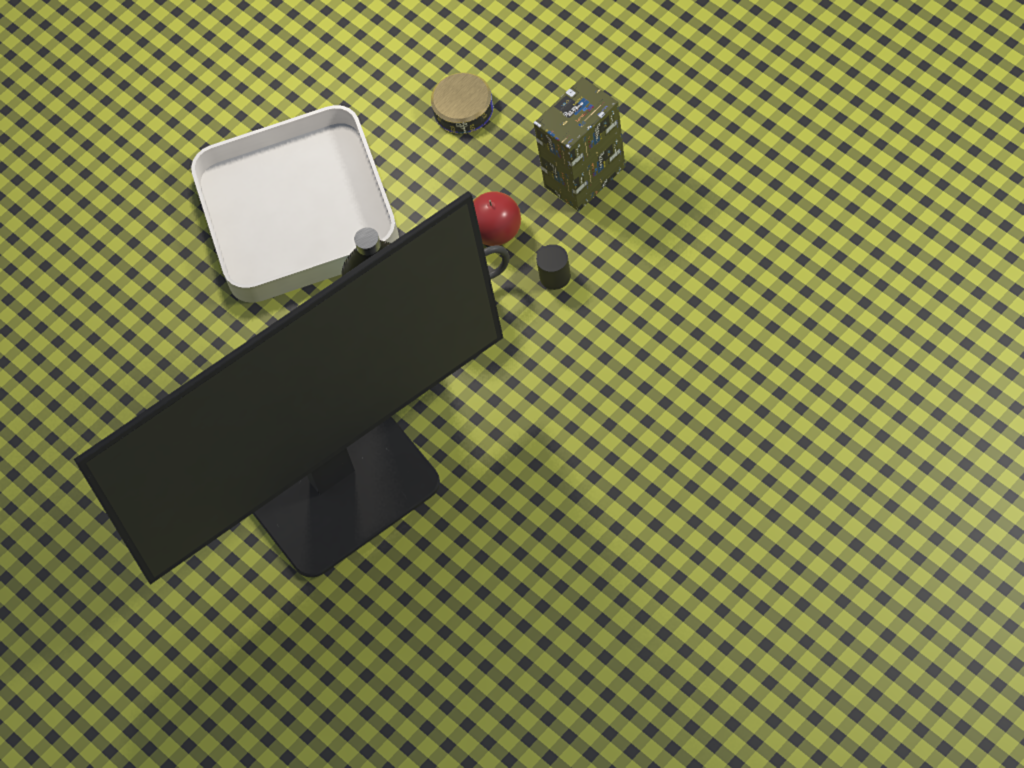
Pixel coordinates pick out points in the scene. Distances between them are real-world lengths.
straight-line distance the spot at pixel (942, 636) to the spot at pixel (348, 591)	0.74 metres
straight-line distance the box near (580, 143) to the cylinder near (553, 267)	0.17 metres
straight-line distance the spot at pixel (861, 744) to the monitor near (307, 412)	0.77 metres
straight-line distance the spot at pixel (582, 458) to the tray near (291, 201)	0.58 metres
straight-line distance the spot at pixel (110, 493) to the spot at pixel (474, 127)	0.86 metres
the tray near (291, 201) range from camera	3.20 metres
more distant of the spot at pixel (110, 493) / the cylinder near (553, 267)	the cylinder near (553, 267)
